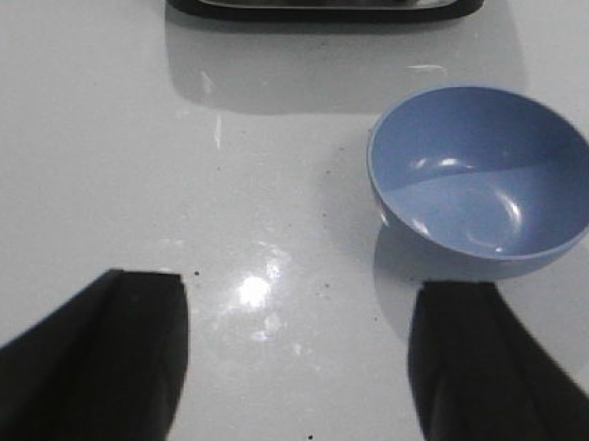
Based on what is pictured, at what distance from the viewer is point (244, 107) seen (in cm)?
49.6

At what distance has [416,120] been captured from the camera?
1.411ft

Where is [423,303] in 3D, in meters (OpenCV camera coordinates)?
(0.020, 0.013, 0.108)

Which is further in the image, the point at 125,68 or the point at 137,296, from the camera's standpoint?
the point at 125,68

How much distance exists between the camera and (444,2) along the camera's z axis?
518mm

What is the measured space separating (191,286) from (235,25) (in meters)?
0.251

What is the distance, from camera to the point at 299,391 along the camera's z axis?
1.199ft

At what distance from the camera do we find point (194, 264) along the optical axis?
413 millimetres

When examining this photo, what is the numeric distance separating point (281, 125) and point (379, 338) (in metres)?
0.177

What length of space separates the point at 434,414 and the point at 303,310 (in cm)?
29.7

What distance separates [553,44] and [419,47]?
0.109 m

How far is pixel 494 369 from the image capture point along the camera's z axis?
9.1 cm

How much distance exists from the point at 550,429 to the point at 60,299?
1.180 feet

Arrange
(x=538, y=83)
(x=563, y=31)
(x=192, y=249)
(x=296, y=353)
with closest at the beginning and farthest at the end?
(x=296, y=353) → (x=192, y=249) → (x=538, y=83) → (x=563, y=31)

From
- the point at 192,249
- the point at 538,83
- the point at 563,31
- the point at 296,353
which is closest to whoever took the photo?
the point at 296,353

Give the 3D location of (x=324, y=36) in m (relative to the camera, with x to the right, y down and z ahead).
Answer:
(0.024, -0.151, 0.546)

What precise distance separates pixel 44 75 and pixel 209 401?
296 millimetres

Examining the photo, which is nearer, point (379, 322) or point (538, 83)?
point (379, 322)

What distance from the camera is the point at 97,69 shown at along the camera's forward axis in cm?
52.1

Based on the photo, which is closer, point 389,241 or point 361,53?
point 389,241

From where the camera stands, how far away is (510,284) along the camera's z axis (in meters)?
0.407

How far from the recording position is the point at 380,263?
41.3 centimetres

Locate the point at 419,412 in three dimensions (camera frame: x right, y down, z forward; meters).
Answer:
(0.019, 0.030, 0.108)
